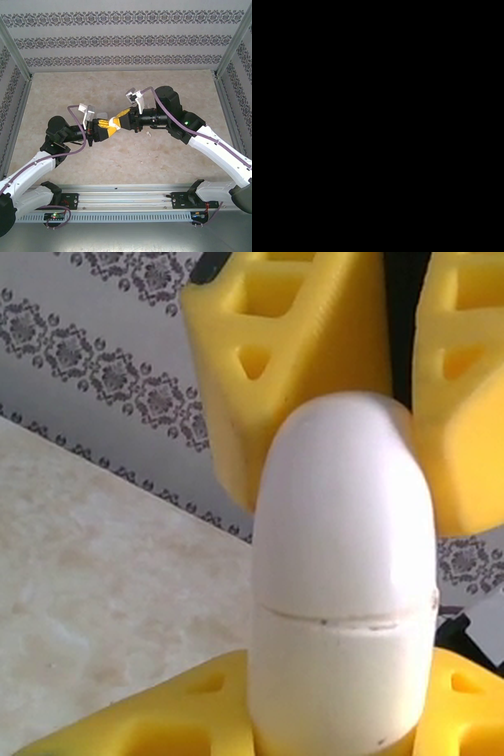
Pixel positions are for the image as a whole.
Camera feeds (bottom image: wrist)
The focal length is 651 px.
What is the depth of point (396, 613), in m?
0.065
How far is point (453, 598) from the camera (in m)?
0.820
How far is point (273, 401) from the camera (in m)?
0.084
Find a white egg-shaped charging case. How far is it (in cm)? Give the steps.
Position in the image: (340, 582)
Endpoints: (252, 592), (436, 599)
Size in the image = √((436 - 252)² + (599 - 592)²) = 184 px
Actual size ≈ 2.0 cm
Distance = focal length × actual size / size in the image = 651 × 2.0 / 184 = 7.1 cm
